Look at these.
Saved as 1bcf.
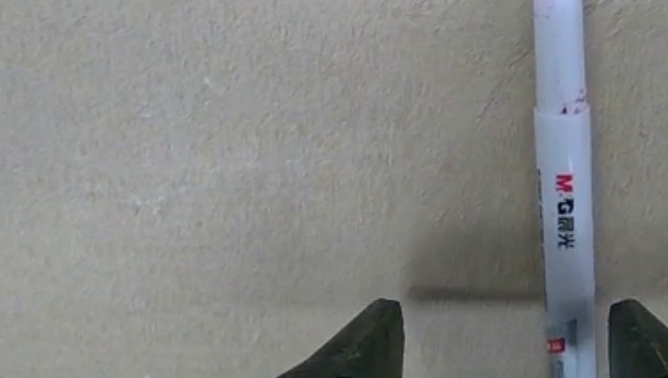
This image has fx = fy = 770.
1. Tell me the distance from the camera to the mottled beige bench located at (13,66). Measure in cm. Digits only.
15.3
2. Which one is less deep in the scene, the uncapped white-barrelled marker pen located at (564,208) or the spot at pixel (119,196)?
uncapped white-barrelled marker pen located at (564,208)
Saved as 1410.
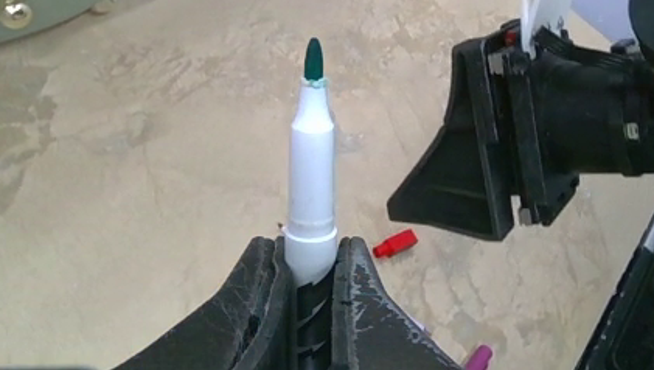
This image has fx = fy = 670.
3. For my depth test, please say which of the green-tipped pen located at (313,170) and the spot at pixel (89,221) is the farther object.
spot at pixel (89,221)
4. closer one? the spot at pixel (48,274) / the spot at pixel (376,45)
spot at pixel (48,274)
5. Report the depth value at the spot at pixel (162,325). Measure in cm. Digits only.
42.7
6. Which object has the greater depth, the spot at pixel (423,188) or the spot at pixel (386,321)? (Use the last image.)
spot at pixel (423,188)
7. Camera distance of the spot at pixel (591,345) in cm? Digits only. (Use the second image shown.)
52.4
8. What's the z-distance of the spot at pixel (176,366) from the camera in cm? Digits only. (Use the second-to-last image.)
17.6
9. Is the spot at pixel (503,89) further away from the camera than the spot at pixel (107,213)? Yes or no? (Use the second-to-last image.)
No.
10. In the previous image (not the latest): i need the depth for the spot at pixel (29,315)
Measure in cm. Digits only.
17.7
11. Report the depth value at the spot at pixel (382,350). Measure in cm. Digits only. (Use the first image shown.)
12.2
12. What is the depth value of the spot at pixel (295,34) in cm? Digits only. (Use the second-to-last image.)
14.0
